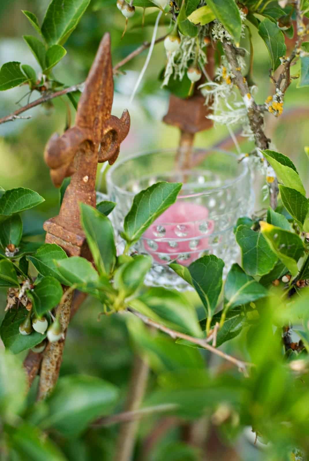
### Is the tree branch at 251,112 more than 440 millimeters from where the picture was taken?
no

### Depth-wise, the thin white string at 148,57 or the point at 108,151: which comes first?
the point at 108,151

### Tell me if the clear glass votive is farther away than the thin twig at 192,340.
yes

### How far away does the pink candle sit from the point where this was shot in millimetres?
373 millimeters

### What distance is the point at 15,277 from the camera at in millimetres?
305 millimeters

